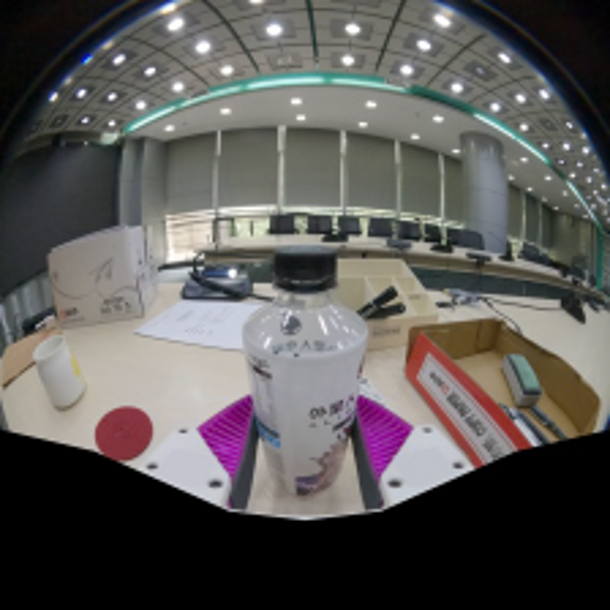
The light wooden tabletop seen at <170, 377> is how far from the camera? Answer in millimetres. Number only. 294
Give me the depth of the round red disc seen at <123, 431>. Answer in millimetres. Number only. 180
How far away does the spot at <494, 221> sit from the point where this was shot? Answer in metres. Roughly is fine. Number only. 2.99
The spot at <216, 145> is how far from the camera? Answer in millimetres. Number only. 4045
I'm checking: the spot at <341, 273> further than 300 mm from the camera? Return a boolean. true
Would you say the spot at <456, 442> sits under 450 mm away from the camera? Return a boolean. true
